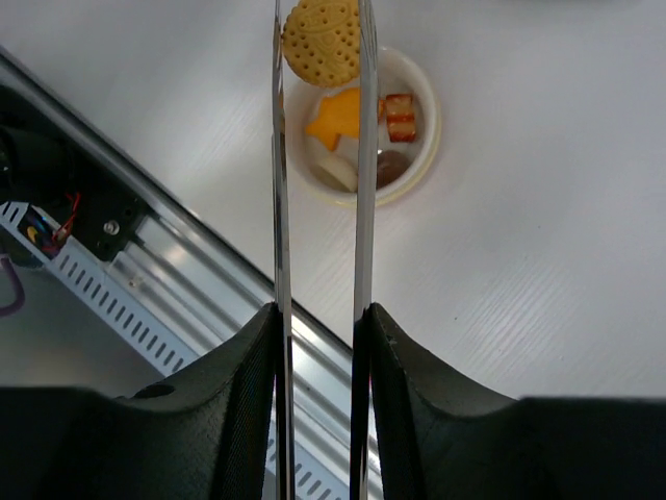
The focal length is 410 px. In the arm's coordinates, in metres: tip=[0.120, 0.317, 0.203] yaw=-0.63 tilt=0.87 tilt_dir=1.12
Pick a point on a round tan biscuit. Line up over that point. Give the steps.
Round tan biscuit: pixel (322, 42)
Going straight down, the gripper lands at: (372, 272)
Offset right in the image ≈ -0.011 m
Offset up in the image ≈ 0.119 m
Image right, in the arm's axes = (cos(yaw), sin(yaw)) = (cos(-0.63), sin(-0.63)) = (0.808, -0.589)
Image up, in the arm's axes = (-sin(yaw), cos(yaw)) = (0.589, 0.808)
Move = offset right * image right + offset up * image up = -0.011 * (0.808, -0.589) + 0.119 * (0.589, 0.808) = (0.061, 0.103) m
Target = tip + move = (0.120, 0.317) + (0.061, 0.103) = (0.181, 0.420) m
Length of the move = sqrt(0.061^2 + 0.103^2) = 0.120 m
Lined up before moving (within 0.02 m)? 0.120 >= 0.02, so no
